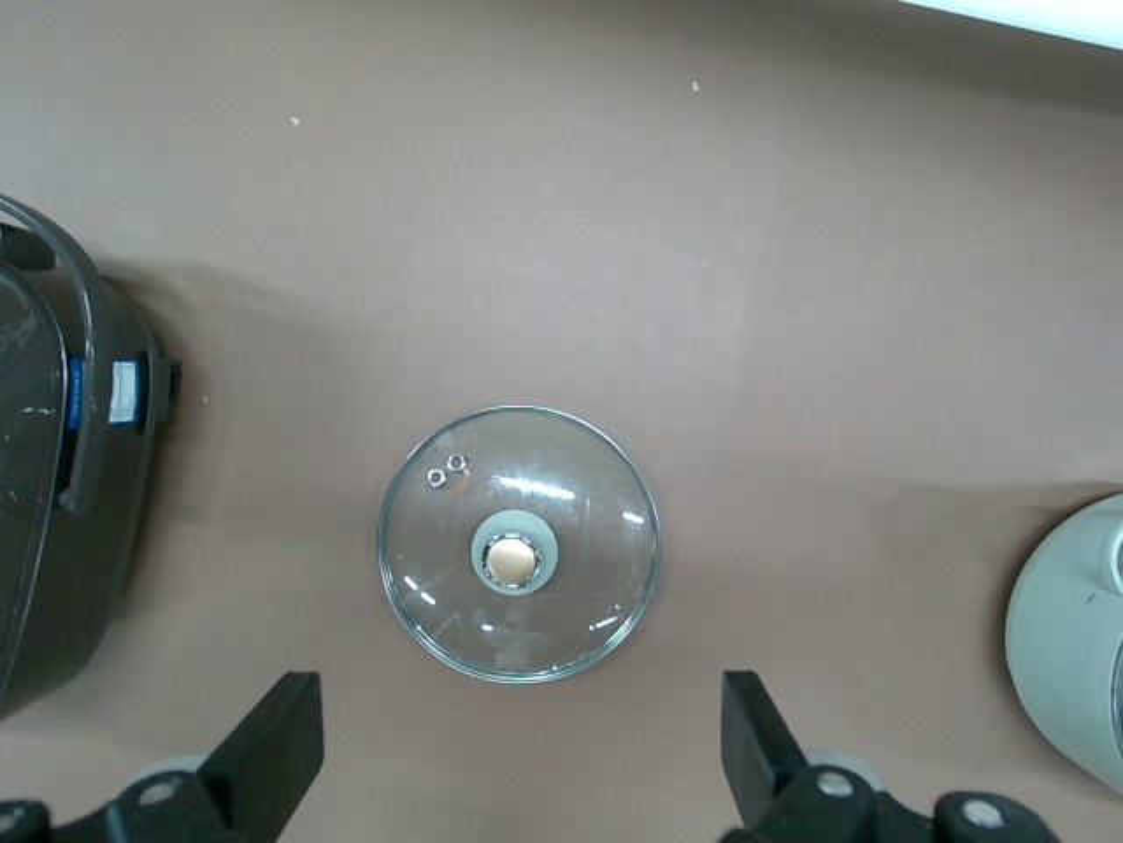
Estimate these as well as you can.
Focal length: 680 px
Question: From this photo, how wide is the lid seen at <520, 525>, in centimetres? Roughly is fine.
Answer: 24 centimetres

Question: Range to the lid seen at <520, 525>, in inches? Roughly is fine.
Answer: 22 inches

